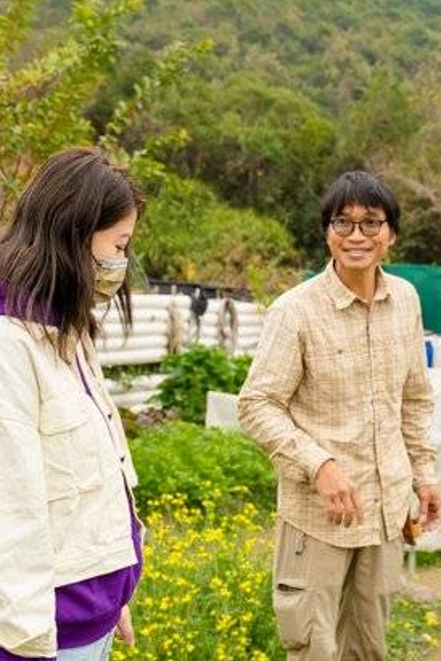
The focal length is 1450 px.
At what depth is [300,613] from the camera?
13.4 feet

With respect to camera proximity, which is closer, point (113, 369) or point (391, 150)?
point (113, 369)

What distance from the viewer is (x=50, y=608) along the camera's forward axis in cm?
247

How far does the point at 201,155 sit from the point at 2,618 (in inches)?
1136

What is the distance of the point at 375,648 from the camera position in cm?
425

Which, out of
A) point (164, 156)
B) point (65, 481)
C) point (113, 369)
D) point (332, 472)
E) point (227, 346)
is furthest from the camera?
point (164, 156)

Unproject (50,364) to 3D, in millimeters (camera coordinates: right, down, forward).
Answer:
(-306, 60, 2618)

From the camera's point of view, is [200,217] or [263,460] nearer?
[263,460]

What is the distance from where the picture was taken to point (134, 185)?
9.16 ft

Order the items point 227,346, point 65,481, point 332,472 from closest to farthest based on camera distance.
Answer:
point 65,481, point 332,472, point 227,346

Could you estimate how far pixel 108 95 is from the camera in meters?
32.2

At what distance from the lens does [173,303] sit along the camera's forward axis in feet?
44.6

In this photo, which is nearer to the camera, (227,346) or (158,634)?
(158,634)

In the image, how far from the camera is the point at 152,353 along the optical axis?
1326 cm

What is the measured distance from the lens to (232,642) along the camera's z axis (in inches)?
202

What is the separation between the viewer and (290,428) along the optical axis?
4.07 meters

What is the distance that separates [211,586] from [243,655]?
0.37m

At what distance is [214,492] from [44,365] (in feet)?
17.4

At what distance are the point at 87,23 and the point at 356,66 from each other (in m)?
30.7

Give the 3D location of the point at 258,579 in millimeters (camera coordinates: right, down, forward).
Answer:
(144, 943, 5517)

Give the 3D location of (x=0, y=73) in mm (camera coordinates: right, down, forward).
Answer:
(-1543, -1810, 10113)

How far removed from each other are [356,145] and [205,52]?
63.2 ft

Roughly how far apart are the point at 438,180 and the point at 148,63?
8.79 m
